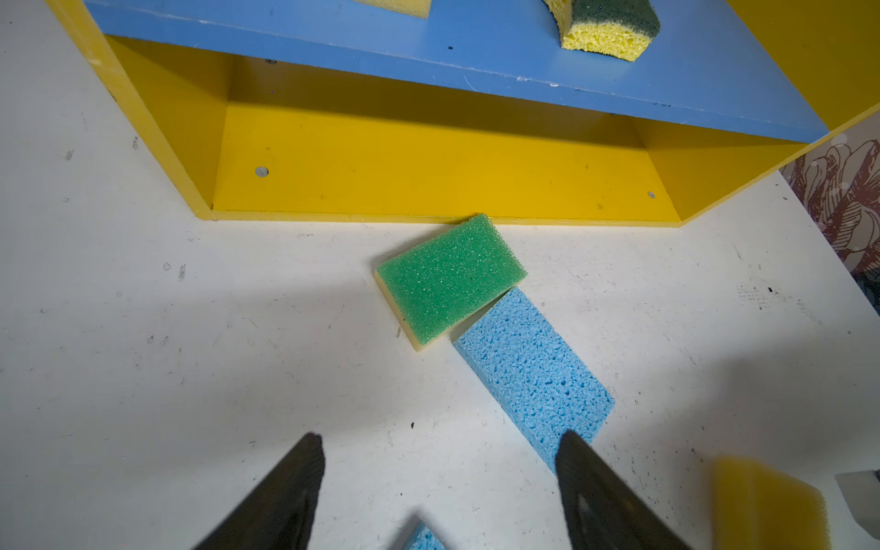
- If a sheet slid horizontally across the camera's lens and covered the shelved yellow sponge near (768, 510) before the green sponge near (459, 270), which side did it come in from, left or right?
- Right.
- If the shelved yellow sponge near (768, 510) were moved across to the opposite side of the gripper, which way would it go in the image, left or right?
- Left.
- If the robot collected items in top-down order as shown in the photo, which of the green sponge near (459, 270) or the shelved yellow sponge near (768, 510) would be collected earlier?
- The green sponge.
